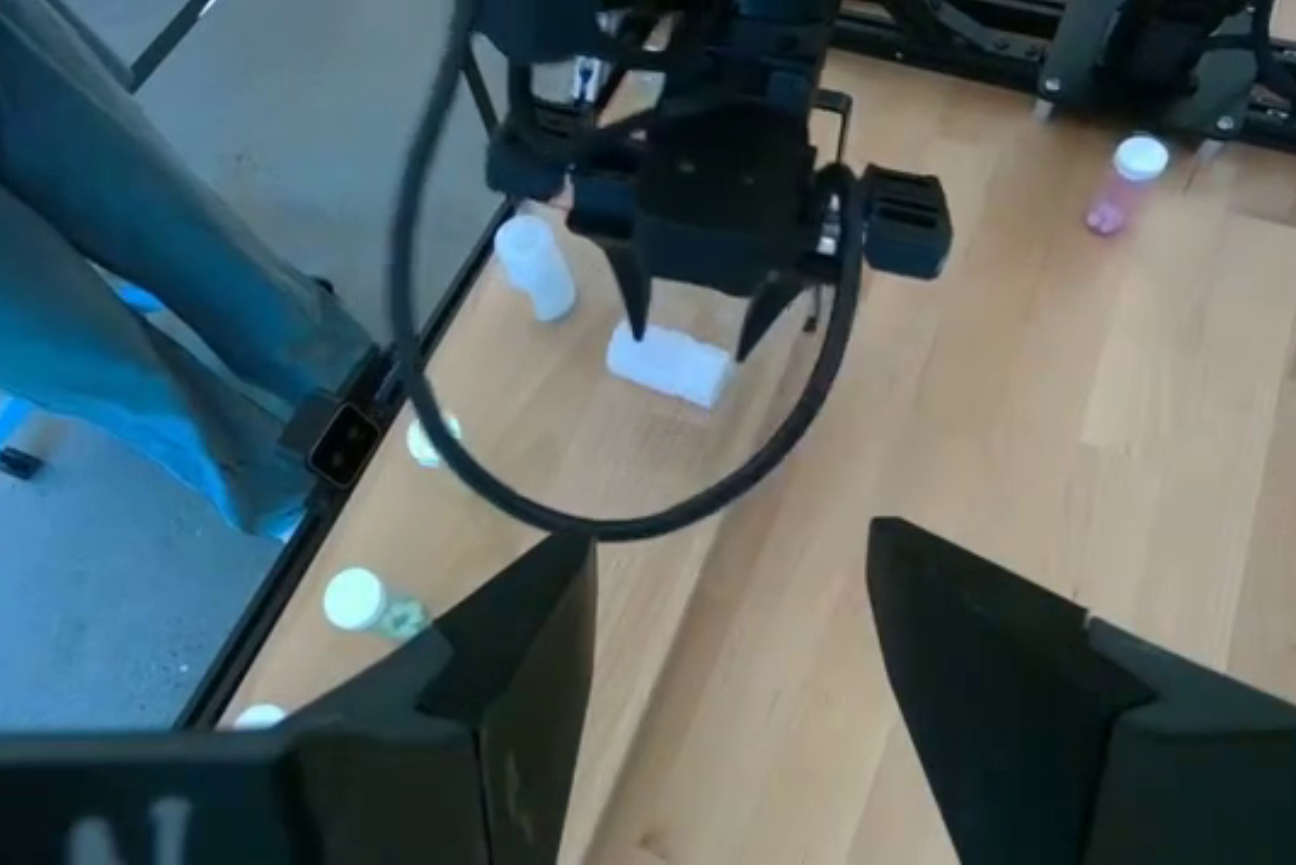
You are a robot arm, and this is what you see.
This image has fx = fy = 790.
1. Which way should the camera turn, right or left, for the pink bottle at (1142, 153) to still be visible after whatever is at the centre of the current view has left the frame?
right
2. Spin the picture a full turn in its own plane. Which side of the pink bottle at (1142, 153) is the white bottle at (534, 262) on then, left or right?
left
